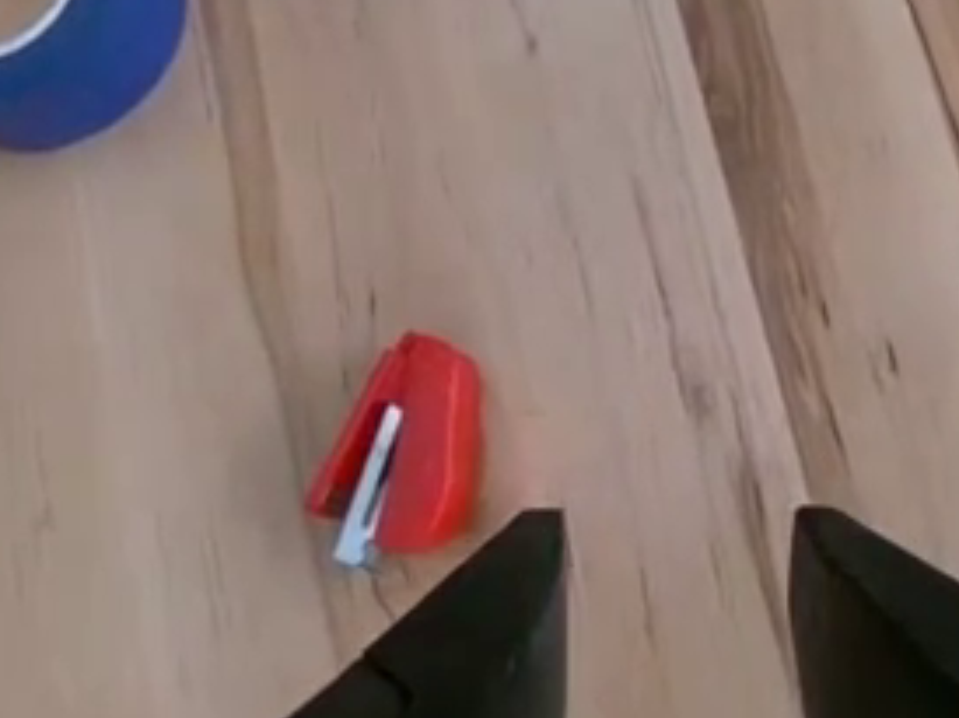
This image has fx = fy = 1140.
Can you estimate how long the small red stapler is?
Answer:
0.043m.
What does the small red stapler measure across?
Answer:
0.027m.
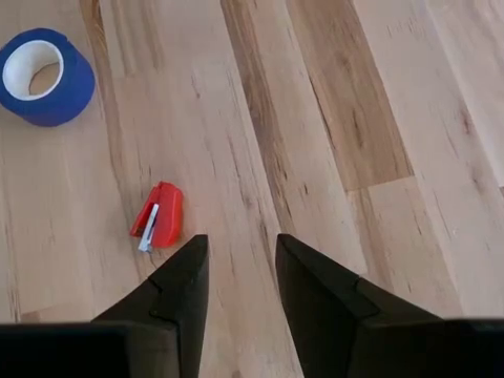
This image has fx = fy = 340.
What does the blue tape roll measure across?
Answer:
0.066m.
